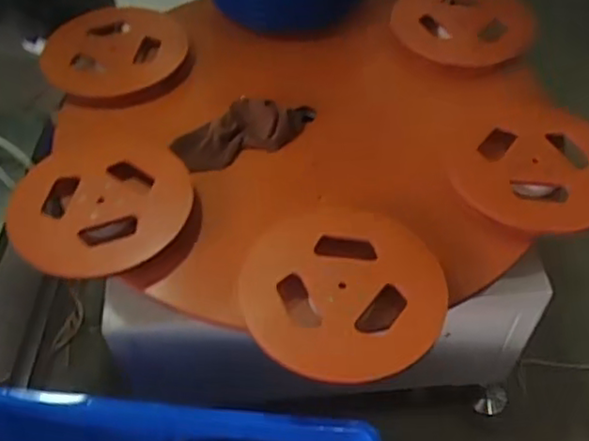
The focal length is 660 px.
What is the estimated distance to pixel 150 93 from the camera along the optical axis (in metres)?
1.169

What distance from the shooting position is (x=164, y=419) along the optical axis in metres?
0.883

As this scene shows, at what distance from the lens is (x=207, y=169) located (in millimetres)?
1048

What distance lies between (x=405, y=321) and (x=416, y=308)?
0.025m

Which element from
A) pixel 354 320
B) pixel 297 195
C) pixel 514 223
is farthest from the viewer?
pixel 297 195

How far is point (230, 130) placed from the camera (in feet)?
3.617

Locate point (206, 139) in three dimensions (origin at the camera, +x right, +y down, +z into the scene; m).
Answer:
(-0.145, -0.133, 1.077)

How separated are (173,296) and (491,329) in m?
0.517

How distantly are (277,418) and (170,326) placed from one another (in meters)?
0.218

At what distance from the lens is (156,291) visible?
0.904 meters

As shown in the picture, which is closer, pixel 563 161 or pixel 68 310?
pixel 563 161

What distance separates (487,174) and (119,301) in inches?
22.70

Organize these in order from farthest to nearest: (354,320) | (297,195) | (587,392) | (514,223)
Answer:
(587,392), (297,195), (514,223), (354,320)

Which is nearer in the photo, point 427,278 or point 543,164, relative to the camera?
point 427,278

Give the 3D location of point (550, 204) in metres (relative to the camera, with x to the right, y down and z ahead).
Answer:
(0.373, -0.024, 0.974)

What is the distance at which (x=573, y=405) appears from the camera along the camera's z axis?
1286mm

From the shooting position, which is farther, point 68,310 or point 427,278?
point 68,310

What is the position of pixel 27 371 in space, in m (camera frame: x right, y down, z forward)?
(-0.554, 0.313, 1.353)

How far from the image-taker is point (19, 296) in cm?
129.0

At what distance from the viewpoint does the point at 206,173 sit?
3.422ft

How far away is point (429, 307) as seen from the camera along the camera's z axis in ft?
2.848

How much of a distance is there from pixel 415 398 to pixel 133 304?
1.970 ft

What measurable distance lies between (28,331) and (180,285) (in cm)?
56.6
